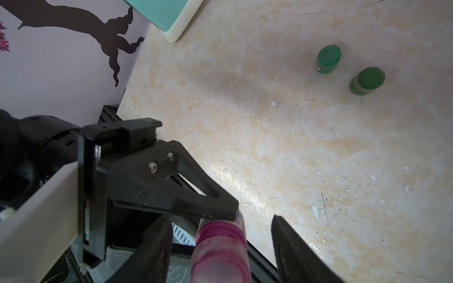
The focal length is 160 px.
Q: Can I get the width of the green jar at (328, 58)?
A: My estimate is 3.3 cm.
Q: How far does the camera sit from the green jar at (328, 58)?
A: About 26.0 cm from the camera.
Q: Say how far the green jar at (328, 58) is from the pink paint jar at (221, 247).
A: approx 30.4 cm
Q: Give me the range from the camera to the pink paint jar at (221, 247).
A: Around 8.6 cm.
